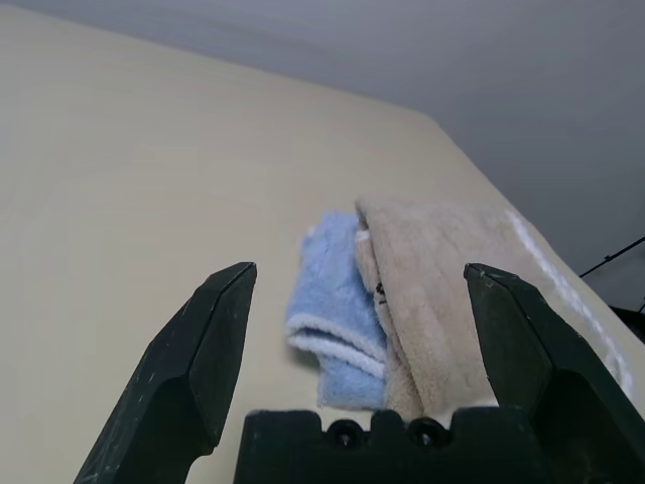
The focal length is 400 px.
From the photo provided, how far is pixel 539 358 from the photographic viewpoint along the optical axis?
8.0cm

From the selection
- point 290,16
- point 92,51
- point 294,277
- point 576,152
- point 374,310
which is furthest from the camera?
point 576,152

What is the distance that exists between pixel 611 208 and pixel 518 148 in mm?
525

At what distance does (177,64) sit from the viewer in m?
0.832

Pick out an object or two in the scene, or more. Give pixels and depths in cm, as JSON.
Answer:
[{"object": "beige cloth", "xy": [442, 292], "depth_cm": 20.4}, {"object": "folded blue cloth", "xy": [333, 304], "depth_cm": 23.1}]

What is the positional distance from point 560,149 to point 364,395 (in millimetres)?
1502

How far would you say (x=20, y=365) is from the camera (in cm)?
18.7

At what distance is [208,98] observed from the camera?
0.664 metres

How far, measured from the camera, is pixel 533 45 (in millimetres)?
1173

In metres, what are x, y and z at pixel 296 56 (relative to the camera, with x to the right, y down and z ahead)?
(-0.061, -0.546, 1.156)

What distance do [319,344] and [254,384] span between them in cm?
4.2

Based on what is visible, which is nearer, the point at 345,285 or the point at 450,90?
the point at 345,285

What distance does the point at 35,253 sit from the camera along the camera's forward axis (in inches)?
9.89

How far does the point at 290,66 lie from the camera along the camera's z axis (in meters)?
1.170

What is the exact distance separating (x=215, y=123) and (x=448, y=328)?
0.474m

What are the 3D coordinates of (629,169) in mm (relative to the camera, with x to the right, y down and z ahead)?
(1153, -270, 1447)

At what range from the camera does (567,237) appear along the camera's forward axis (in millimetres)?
1617

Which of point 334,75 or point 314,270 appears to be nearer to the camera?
point 314,270
